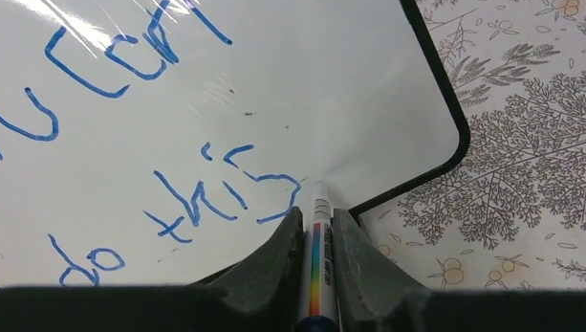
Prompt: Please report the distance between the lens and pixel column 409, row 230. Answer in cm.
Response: 25.1 cm.

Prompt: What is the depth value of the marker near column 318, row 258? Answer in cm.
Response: 11.4 cm.

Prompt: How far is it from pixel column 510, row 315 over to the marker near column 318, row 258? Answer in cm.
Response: 8.4 cm.

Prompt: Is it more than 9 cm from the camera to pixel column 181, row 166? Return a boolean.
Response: True

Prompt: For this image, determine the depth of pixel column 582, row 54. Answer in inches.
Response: 9.7 in.

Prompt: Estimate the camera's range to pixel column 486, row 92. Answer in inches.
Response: 10.4 in.

